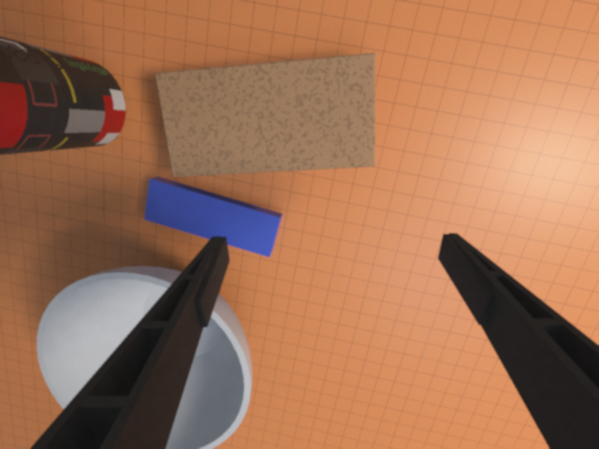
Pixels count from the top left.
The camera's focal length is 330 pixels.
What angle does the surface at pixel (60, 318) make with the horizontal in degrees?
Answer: 77°
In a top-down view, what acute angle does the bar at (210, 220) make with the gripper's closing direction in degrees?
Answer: 17°
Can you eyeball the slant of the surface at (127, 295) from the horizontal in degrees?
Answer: 52°
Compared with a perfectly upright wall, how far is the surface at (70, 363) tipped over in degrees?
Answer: 18°
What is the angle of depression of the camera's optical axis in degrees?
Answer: 72°
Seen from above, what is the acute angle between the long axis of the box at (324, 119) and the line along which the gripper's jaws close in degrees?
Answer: 3°
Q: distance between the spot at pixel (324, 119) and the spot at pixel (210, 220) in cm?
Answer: 10 cm
